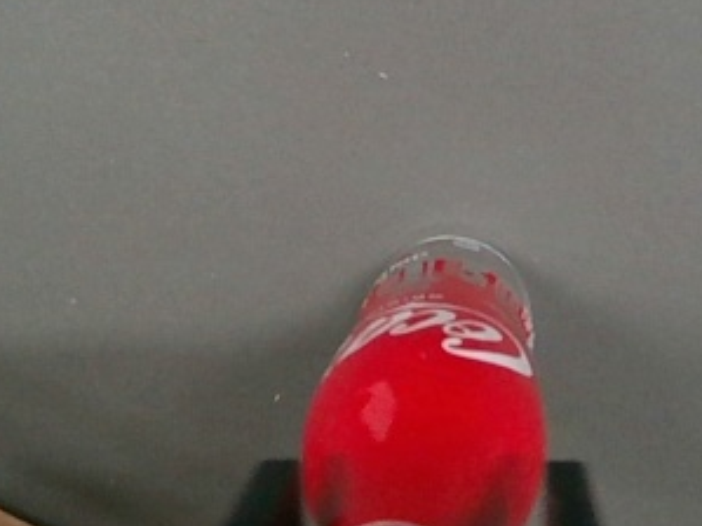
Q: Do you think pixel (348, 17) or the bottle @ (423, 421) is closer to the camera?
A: bottle @ (423, 421)
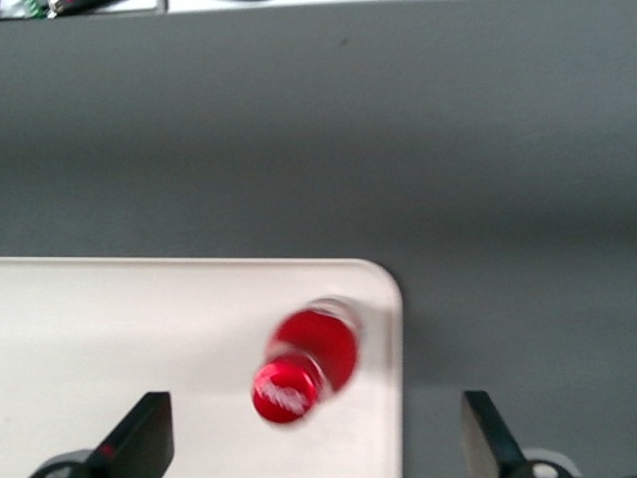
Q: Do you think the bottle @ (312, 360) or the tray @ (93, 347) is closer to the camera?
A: bottle
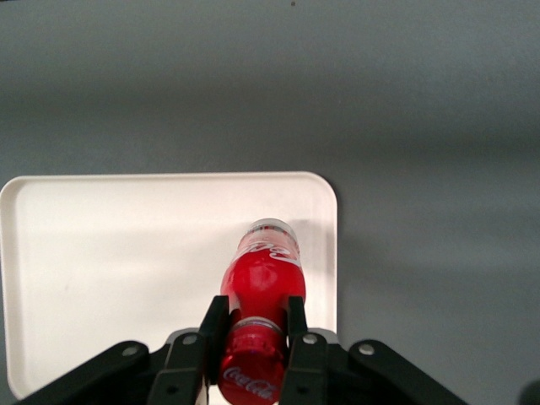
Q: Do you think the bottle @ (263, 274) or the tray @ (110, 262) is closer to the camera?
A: bottle
